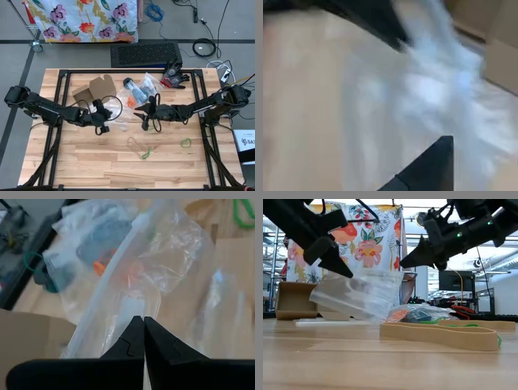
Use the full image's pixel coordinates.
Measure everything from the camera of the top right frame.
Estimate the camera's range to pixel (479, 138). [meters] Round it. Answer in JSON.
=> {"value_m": 0.29}
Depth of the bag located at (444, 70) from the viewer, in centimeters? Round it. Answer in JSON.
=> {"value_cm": 37}
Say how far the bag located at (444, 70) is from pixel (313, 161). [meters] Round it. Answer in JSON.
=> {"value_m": 0.17}
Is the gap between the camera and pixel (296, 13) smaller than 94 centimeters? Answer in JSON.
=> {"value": true}
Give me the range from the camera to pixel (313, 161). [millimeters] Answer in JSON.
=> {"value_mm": 296}
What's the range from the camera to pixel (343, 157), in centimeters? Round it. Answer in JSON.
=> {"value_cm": 29}
